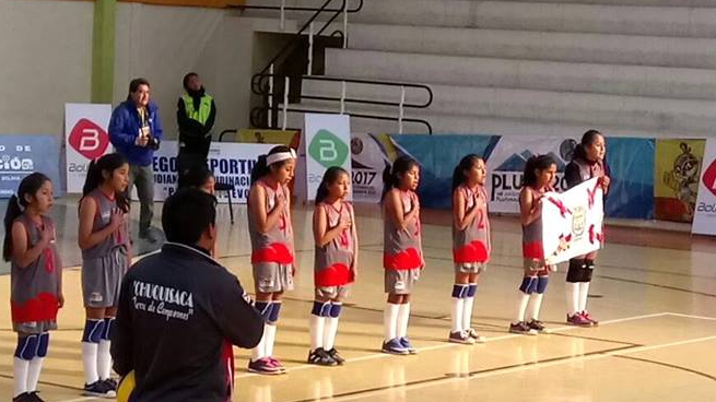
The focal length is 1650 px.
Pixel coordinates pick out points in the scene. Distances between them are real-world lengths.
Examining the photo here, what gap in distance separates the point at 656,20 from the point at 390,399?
1717 cm

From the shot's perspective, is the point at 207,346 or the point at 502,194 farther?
the point at 502,194

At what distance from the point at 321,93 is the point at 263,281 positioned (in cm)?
1716

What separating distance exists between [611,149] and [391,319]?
38.2 ft

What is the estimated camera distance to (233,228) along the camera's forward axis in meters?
21.0

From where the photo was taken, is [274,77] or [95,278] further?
[274,77]

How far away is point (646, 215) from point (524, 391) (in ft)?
41.8

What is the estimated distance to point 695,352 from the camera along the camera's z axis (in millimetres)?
13416

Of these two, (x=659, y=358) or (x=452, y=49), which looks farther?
(x=452, y=49)

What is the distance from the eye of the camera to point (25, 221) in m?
9.87

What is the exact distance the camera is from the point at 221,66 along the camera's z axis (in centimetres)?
3084

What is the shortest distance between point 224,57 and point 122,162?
804 inches

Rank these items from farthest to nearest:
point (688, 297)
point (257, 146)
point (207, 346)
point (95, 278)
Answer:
point (257, 146), point (688, 297), point (95, 278), point (207, 346)

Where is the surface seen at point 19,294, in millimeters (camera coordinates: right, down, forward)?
(-2047, 564, 9898)

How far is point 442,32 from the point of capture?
28902mm

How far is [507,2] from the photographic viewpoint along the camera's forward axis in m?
28.7

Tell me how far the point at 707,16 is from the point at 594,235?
12.7m

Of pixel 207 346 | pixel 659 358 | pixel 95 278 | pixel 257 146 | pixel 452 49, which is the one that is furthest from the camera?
pixel 452 49

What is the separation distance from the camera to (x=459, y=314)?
13.5 metres

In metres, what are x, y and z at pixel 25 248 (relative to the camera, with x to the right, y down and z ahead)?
(-2.00, 0.29, 9.84)

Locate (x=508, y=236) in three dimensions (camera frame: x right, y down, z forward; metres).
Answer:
(1.97, 0.47, 21.67)

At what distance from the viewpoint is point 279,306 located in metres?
11.9

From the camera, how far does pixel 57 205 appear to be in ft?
73.3
